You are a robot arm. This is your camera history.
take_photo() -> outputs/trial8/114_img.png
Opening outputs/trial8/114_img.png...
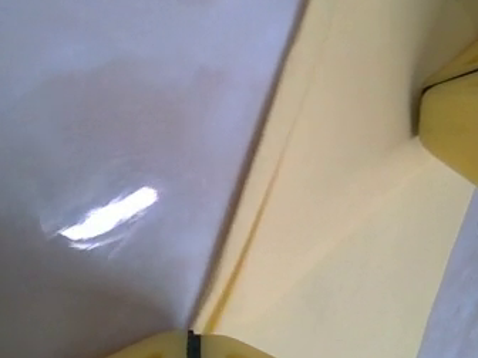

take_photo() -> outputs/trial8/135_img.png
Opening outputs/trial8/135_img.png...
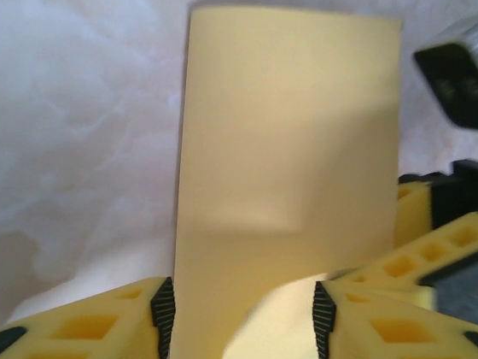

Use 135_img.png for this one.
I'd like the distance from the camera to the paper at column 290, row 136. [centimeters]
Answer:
Roughly 14.3 centimetres
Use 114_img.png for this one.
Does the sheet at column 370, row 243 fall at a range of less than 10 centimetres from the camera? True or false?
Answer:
False
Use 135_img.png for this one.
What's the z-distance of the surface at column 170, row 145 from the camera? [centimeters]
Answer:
Roughly 14.1 centimetres
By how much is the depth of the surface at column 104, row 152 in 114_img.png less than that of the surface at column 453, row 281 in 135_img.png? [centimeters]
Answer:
2.1 centimetres
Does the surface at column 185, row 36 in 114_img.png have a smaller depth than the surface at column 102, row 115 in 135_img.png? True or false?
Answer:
True
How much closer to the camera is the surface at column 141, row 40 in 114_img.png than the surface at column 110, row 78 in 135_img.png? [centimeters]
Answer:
4.9 centimetres
